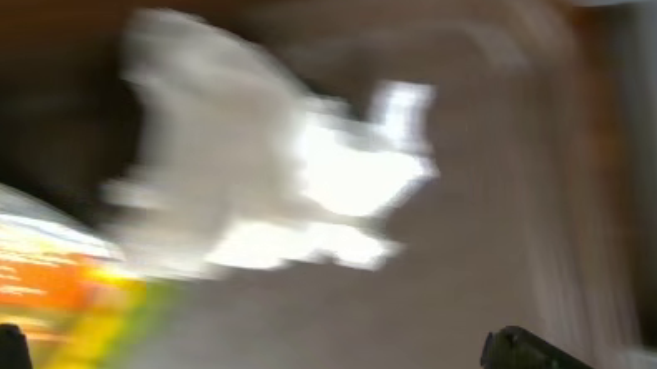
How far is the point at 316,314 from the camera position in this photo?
183 millimetres

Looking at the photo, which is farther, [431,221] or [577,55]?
[577,55]

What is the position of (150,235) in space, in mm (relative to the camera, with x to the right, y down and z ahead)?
(-45, 13, 133)

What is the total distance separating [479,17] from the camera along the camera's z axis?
20.9 cm

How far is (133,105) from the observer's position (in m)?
0.147

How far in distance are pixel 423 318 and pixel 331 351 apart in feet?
0.132

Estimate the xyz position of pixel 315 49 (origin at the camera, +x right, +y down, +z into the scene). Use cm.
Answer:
(-0.5, -4.4, 17.6)

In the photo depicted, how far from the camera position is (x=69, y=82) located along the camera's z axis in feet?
0.450

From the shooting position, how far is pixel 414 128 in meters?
0.200

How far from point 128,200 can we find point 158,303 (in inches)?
1.52

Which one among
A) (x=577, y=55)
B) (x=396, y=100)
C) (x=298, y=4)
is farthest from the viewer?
(x=577, y=55)

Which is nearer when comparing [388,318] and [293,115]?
[293,115]

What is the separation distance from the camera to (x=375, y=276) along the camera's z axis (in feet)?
0.640

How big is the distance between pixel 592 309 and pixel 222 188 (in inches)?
7.59

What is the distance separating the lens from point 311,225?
0.161 meters

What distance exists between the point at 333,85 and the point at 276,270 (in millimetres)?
63

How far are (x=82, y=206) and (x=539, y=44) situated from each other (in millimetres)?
189

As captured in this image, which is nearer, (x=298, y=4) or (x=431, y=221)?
(x=298, y=4)

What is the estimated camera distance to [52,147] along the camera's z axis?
136 mm

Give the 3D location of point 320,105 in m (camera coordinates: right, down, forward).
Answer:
(-0.003, -0.024, 0.167)

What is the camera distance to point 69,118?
0.451 feet

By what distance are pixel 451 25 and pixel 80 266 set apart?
0.501ft

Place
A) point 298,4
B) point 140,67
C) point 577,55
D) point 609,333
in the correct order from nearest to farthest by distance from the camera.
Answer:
point 140,67
point 298,4
point 577,55
point 609,333
